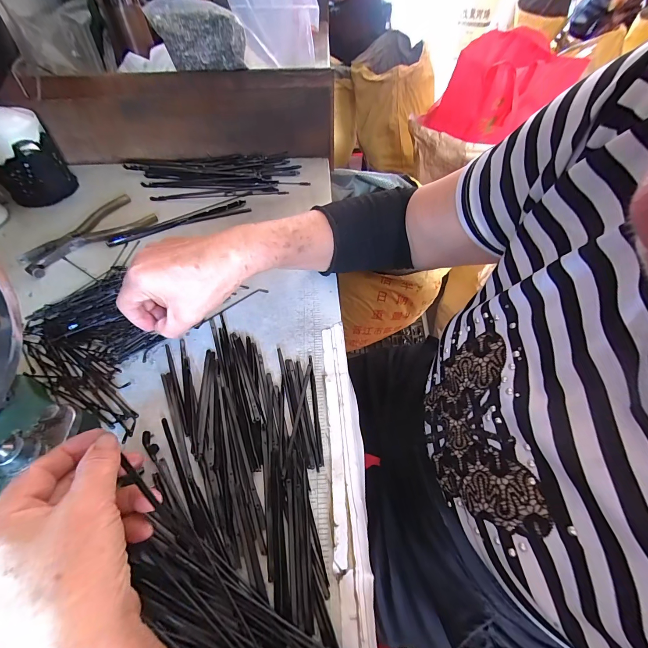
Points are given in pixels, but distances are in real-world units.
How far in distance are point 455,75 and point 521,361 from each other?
0.91 metres

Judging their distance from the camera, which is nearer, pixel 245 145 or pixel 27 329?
pixel 27 329

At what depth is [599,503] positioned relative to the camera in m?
0.15

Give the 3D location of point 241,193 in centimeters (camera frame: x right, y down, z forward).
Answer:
(-12.1, -19.1, 45.6)

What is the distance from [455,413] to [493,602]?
7.06 inches

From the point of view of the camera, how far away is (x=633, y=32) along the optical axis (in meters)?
1.71

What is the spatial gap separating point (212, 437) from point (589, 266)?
277 mm

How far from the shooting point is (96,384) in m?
0.28

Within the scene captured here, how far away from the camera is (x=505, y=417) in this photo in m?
0.20

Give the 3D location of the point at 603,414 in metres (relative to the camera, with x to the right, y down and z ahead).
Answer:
(0.143, 0.047, 0.158)

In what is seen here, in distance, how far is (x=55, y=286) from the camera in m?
0.35

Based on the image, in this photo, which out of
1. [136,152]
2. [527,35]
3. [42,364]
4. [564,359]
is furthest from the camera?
[527,35]

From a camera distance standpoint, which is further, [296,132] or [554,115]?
[296,132]

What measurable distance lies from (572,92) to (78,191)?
0.60 metres

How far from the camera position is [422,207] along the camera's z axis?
12.02 inches

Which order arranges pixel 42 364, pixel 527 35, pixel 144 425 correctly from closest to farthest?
pixel 144 425
pixel 42 364
pixel 527 35

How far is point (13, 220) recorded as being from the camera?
430 mm

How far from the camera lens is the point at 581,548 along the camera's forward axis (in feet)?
0.51

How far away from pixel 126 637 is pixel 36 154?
1.710 feet

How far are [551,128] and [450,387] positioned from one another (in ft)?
0.63

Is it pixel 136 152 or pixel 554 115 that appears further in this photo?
pixel 136 152

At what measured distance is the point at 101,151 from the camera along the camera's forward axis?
1.666 ft

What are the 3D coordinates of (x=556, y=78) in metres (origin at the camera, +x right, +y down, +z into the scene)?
(0.567, -0.600, 0.772)
